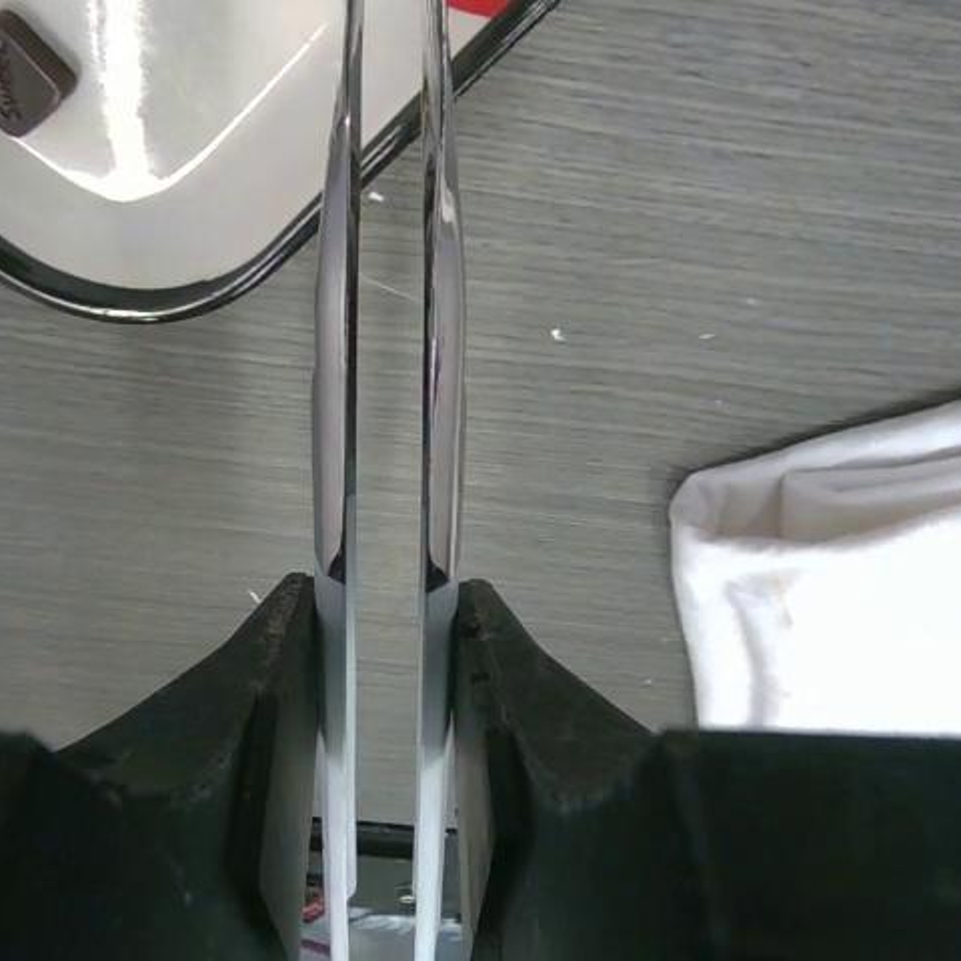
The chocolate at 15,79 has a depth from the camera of 163 millimetres.
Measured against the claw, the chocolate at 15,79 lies left.
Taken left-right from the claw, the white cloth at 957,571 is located 156 millimetres to the right.
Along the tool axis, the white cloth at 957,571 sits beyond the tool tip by 50 millimetres.
